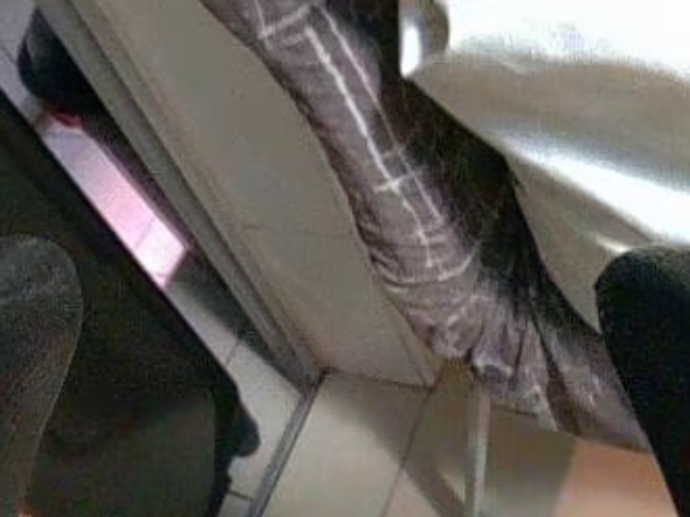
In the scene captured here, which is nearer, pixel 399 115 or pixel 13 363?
pixel 13 363

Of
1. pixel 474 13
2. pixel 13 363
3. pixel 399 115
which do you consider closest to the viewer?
pixel 13 363

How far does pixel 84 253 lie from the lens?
0.697 meters

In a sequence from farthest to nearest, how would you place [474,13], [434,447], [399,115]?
[434,447]
[399,115]
[474,13]

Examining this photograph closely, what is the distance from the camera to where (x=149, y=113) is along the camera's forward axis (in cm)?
68.8

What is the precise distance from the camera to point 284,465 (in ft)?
2.988

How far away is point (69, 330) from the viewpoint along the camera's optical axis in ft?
0.335

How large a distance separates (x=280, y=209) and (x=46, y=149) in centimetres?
21.8

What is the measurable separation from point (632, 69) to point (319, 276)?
0.574 meters

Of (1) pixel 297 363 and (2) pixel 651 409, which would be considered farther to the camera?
(1) pixel 297 363

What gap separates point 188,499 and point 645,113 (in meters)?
0.693

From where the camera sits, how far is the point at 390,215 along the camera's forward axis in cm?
42.5

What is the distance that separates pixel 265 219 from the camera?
790 millimetres

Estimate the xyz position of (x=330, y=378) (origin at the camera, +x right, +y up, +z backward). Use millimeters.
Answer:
(-18, -132, -947)

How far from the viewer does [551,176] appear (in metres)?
0.349

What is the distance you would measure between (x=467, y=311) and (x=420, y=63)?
0.178 meters

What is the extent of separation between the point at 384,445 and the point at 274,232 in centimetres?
26.1

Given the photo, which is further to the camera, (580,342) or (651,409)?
(580,342)

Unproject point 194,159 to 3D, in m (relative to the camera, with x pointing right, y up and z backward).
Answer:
(-0.135, 0.089, -0.741)

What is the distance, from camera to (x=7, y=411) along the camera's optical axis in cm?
8.1

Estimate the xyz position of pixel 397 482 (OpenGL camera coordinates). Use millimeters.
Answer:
(51, -226, -875)

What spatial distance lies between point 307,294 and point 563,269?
464mm

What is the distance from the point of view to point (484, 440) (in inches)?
27.02
